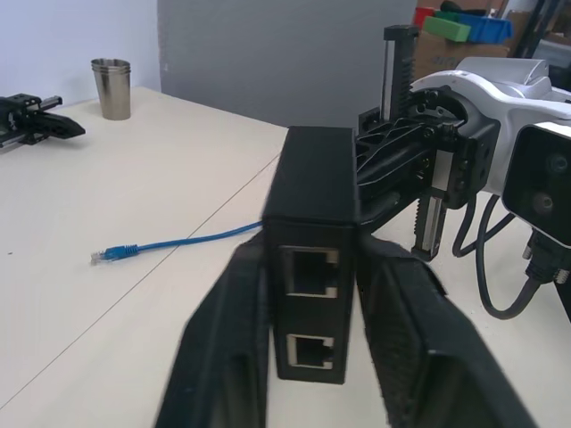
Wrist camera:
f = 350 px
For this photo, is the box at pixel (312, 241) or pixel (331, 129) closer to the camera?
box at pixel (312, 241)

What's the camera's distance to pixel (131, 311) (m)? Round it. Number only.
0.29

Compared with pixel (287, 320), is pixel (302, 135) farther from the camera? Write 1 for yes and 0 for no.
1

Which is farther away in this picture, pixel (19, 92) or pixel (301, 284)?
pixel (19, 92)

